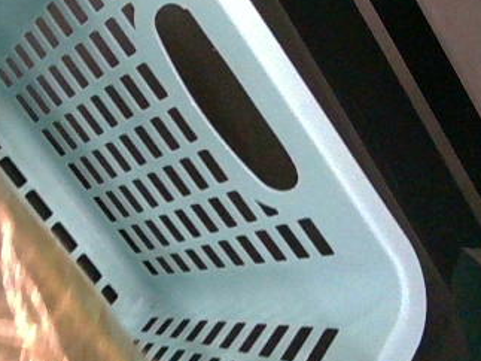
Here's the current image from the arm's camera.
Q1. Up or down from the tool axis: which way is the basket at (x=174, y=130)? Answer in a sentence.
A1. In the tool frame, pointing straight at the basket at (x=174, y=130) requires the gripper to move down.

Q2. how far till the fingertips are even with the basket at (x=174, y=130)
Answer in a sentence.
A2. The forward distance from the fingertips along the gripper's axis to the basket at (x=174, y=130) is 20.3 cm.

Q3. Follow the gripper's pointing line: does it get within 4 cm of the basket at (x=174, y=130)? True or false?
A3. False

